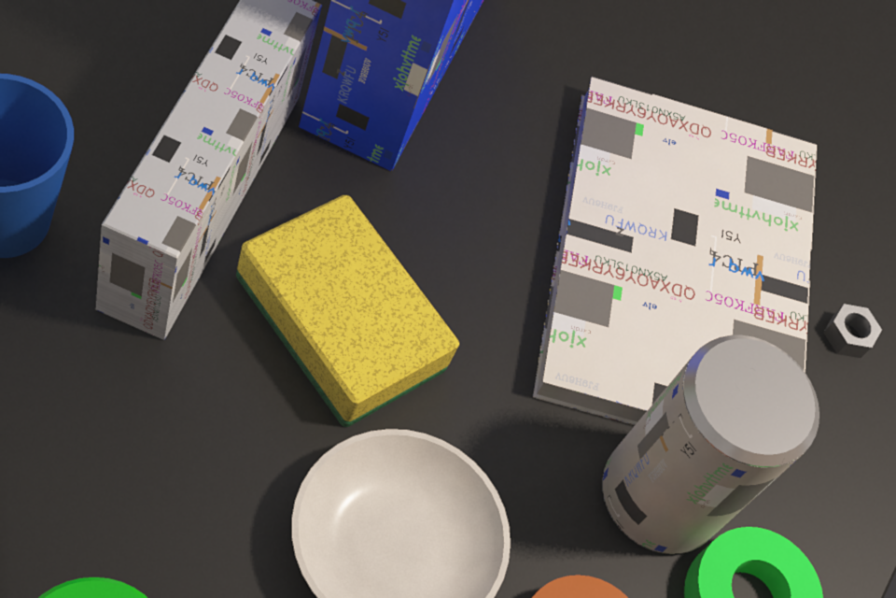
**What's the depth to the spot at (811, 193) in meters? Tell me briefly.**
I'd say 0.872 metres.

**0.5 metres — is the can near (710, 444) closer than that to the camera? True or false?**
False

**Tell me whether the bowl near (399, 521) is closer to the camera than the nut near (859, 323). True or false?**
True

